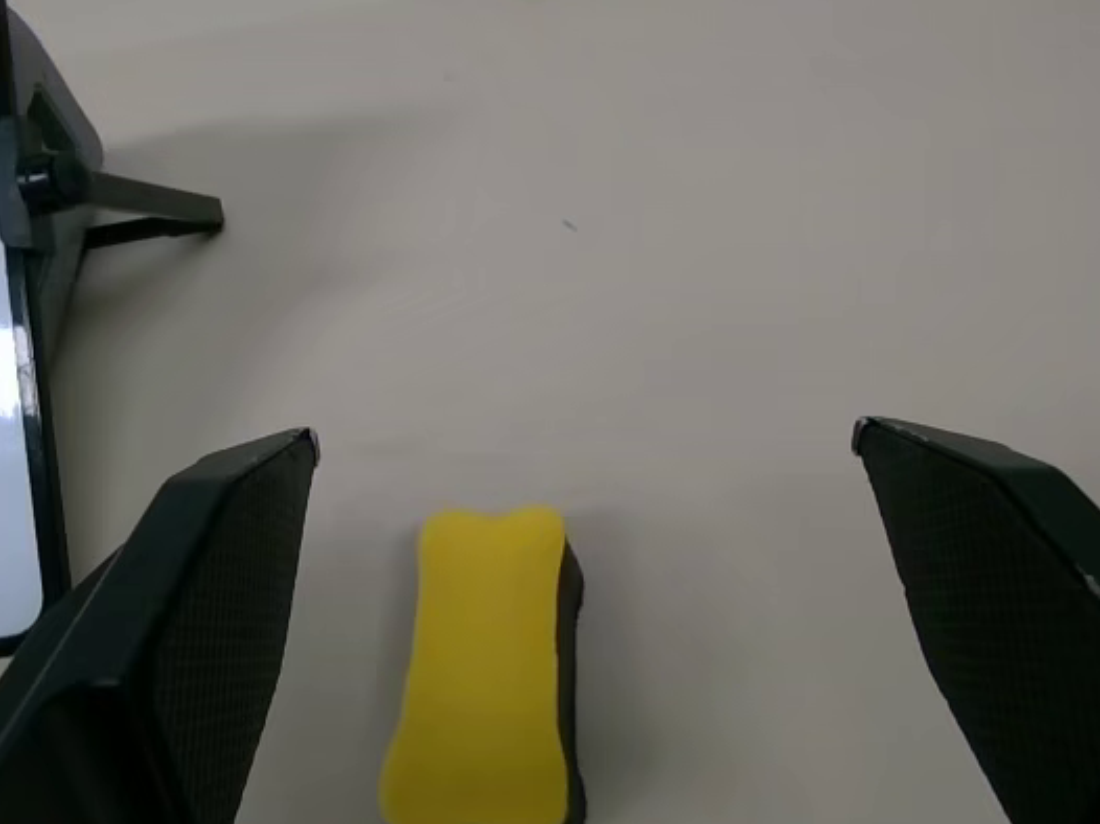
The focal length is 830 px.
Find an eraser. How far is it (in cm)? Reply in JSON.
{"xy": [479, 710], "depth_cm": 15.0}
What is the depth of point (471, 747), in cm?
14.7
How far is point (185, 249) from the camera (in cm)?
27.7
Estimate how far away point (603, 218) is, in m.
0.266
